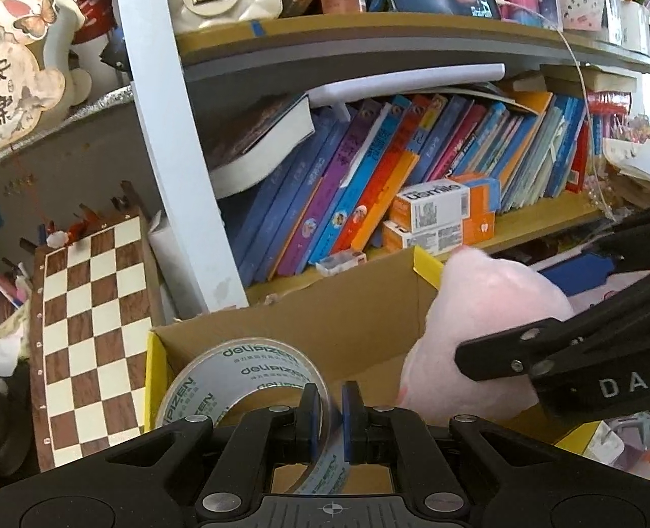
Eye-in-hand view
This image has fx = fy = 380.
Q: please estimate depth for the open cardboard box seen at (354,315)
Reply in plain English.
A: In camera coordinates, the open cardboard box seen at (354,315) has a depth of 32.7 centimeters.
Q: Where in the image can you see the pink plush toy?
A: (482,298)
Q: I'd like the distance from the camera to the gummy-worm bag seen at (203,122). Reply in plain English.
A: I can't tell, because I don't see any gummy-worm bag.
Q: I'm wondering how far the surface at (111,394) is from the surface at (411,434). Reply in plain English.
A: A straight line from the surface at (411,434) to the surface at (111,394) would be 27.7 centimeters long.
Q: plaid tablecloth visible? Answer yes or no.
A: no
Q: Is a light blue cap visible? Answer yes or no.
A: no
